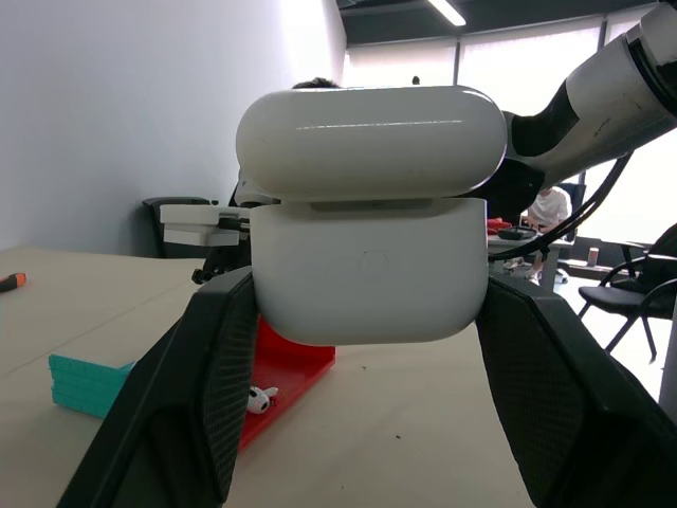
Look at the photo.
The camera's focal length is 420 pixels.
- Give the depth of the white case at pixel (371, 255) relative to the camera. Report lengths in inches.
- It's about 3.4 in away.
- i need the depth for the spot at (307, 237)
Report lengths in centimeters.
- The spot at (307, 237) sits about 8.6 cm away.
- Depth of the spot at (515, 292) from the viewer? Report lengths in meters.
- I'd estimate 0.083 m.
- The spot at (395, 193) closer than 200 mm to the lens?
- yes
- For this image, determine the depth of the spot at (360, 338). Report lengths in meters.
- Looks like 0.089 m.
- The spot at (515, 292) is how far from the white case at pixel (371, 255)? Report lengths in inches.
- Straight line: 1.2 in.
